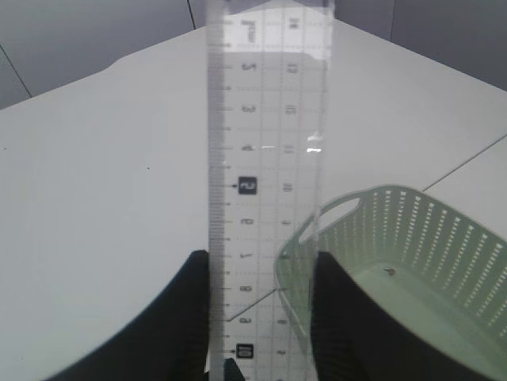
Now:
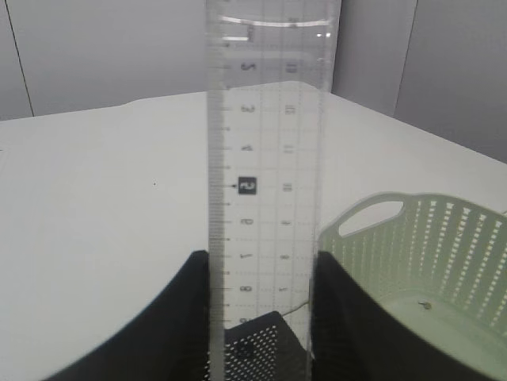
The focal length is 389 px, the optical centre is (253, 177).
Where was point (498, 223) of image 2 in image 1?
[444, 211]
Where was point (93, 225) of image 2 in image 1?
[103, 223]
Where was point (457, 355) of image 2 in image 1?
[412, 318]
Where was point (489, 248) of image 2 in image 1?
[439, 229]
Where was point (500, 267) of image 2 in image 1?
[448, 244]
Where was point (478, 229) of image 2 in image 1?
[429, 214]
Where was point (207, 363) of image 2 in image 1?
moved
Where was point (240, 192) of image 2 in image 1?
moved
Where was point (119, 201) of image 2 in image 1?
[121, 193]
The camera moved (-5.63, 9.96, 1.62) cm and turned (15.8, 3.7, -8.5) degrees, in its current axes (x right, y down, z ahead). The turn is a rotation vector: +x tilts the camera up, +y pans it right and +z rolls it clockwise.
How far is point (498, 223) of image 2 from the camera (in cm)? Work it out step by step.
Match in image 1: (444, 211)
Lens distortion: small
Corrected for the turn = (444, 211) rotated by (-15.8, -3.7, 8.5) degrees = (411, 350)
Shift in y = 350 - 223 = 127 px
Pixels from centre = 350 - 177 = 173 px
Depth = (focal length * move down - pixels from centre * move ahead) / shift = (389 * 9.96 - 173 * 1.62) / 127 = (3874.44 - 280.26) / 127 = 3594.18 / 127 = 28.3 cm
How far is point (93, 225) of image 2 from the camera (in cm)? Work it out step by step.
Match in image 1: (103, 223)
Lens distortion: small
Corrected for the turn = (103, 223) rotated by (-15.8, -3.7, 8.5) degrees = (48, 313)
Shift in y = 313 - 225 = 88 px
Pixels from centre = 313 - 177 = 136 px
Depth = (focal length * move down - pixels from centre * move ahead) / shift = (389 * 9.96 - 136 * 1.62) / 88 = (3874.44 - 220.32) / 88 = 3654.12 / 88 = 41.5 cm
